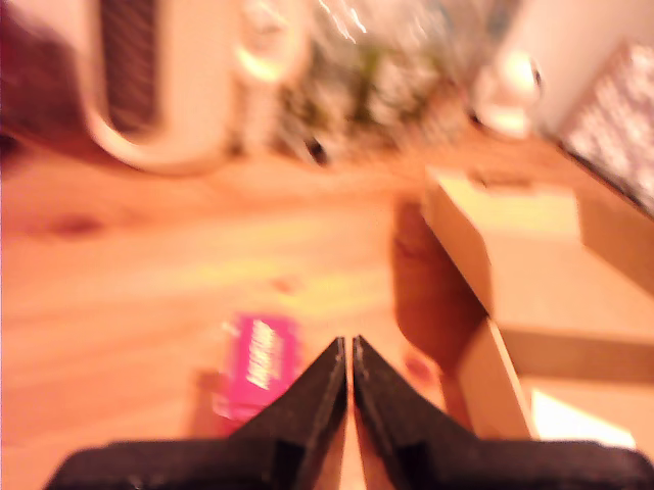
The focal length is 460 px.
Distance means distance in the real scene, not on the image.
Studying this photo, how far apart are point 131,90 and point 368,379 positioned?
39.3 cm

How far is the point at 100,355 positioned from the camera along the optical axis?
1.033 ft

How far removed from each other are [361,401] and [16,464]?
0.251 meters

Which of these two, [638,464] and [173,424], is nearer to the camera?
[638,464]

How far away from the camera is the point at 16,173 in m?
0.434

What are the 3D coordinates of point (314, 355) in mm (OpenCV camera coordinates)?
(-12, 82, 352)

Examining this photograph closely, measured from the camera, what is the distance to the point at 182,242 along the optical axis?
0.415 metres

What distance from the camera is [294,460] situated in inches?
2.37

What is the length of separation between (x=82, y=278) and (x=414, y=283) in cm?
28.4

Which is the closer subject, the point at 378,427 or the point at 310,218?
the point at 378,427

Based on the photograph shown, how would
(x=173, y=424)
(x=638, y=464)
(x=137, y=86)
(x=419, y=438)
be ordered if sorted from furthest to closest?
1. (x=137, y=86)
2. (x=173, y=424)
3. (x=419, y=438)
4. (x=638, y=464)

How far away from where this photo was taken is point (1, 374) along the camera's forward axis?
29.0cm

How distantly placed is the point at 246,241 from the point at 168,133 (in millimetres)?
131

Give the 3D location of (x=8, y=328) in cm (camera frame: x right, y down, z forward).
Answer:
(-21.9, 5.4, 31.5)

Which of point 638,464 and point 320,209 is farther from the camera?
point 320,209

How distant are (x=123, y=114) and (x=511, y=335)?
378 millimetres

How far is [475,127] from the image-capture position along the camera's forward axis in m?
0.760

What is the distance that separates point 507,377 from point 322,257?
20.5 cm

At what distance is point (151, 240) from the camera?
0.409 m

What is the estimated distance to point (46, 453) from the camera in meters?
0.261

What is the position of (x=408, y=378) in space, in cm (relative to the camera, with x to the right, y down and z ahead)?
(6.0, 9.9, 35.4)

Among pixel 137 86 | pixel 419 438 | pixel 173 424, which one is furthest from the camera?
pixel 137 86

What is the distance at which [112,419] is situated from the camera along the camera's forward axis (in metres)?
0.284
